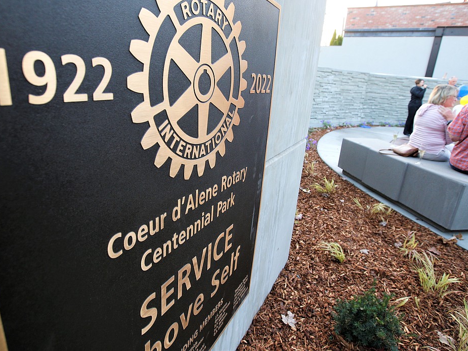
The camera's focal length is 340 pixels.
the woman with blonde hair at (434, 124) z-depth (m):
4.0
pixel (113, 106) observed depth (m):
1.4
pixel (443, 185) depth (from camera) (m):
3.6
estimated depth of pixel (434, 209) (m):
3.7
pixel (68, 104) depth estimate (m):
1.4
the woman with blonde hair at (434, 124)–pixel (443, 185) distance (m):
0.8
